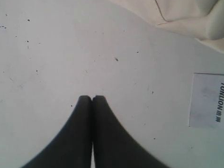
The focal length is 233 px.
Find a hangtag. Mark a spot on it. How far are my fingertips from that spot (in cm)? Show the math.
Where the fingertips would meet: at (91, 113), depth ≈ 12.0 cm
Hangtag: at (214, 100), depth ≈ 28.2 cm
Ahead = object depth - fingertip depth = 28.2 - 12.0 = 16.2 cm
Right of the fingertips ≈ 15.0 cm
Down from the fingertips ≈ 2.7 cm
Straight-line distance = √(ahead² + right² + down²) = √(16.2² + 15.0² + 2.7²) = 22.2 cm
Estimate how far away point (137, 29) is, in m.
0.279
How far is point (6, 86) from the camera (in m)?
0.314
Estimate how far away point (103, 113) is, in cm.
9.6
